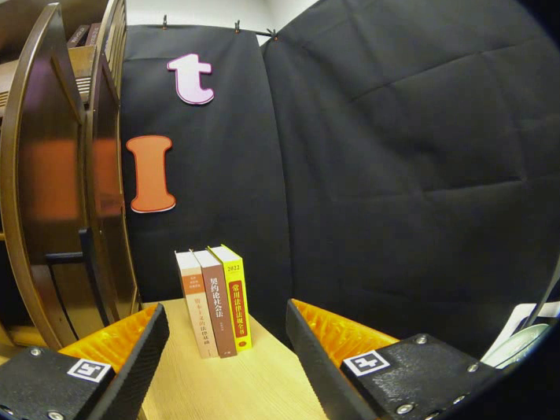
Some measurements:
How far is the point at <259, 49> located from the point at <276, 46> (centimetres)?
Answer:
10.7 centimetres
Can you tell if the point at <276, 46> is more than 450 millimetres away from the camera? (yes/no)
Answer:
yes
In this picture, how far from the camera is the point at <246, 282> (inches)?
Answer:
42.3 inches
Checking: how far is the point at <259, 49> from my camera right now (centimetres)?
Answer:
108.9 centimetres
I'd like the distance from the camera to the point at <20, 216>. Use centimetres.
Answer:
7.7 centimetres
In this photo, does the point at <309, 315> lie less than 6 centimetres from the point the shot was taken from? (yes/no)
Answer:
no
